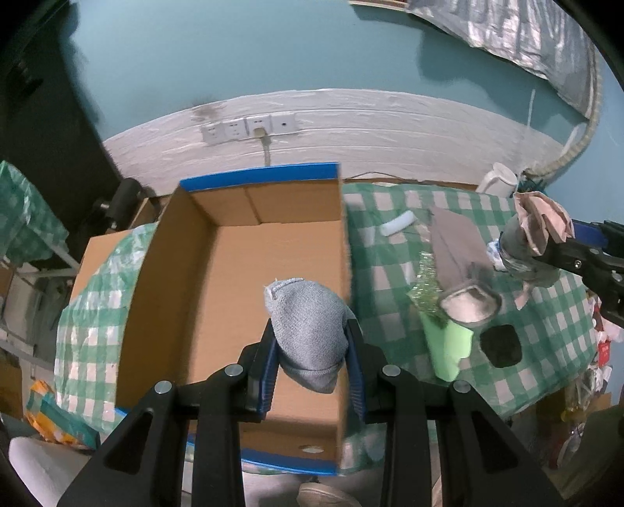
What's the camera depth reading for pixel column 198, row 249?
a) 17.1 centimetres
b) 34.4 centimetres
b
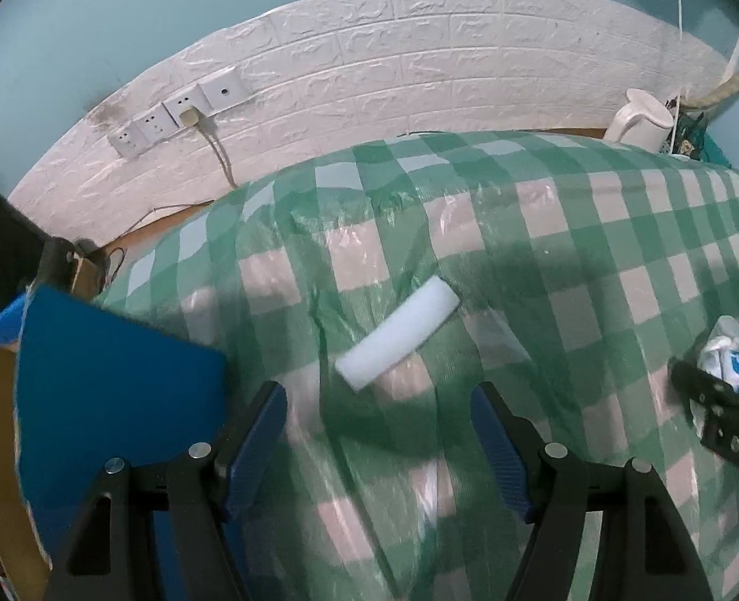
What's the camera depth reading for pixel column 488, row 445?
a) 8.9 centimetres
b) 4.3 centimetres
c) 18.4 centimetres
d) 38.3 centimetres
a
